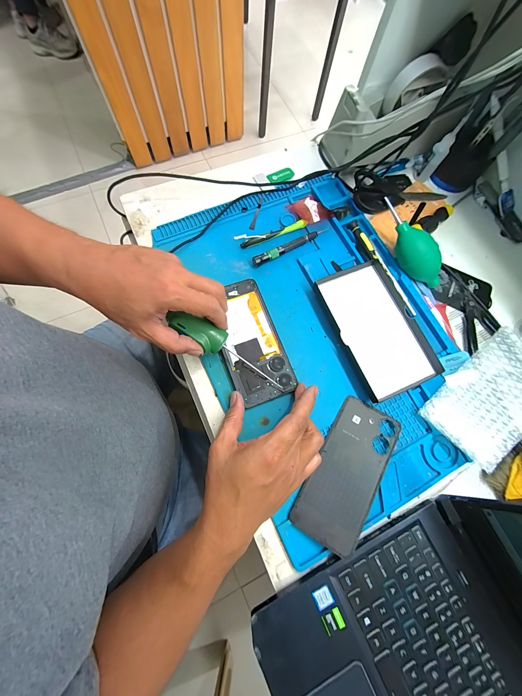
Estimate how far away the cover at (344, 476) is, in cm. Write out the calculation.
Opposite edges: (380, 411), (316, 542)
Physical size across the view ≈ 17.3 cm
Size in the image = √((380 − 316)² + (542 − 411)²) = 146 px
Focal length ≈ 260 px
Distance = focal length × physical size ÷ size in the image = 260 × 17.3 ÷ 146 = 30.8 cm
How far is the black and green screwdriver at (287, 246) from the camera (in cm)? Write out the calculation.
Opposite edges: (252, 263), (322, 231)
Physical size across the view ≈ 11.5 cm
Size in the image = √((322 − 252)² + (263 − 231)²) = 77 px
Distance = focal length × physical size ÷ size in the image = 260 × 11.5 ÷ 77 = 38.8 cm
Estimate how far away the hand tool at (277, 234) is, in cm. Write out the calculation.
Opposite edges: (240, 245), (306, 222)
Physical size across the view ≈ 10.6 cm
Size in the image = √((306 − 240)² + (245 − 222)²) = 70 px
Distance = focal length × physical size ÷ size in the image = 260 × 10.6 ÷ 70 = 39.4 cm
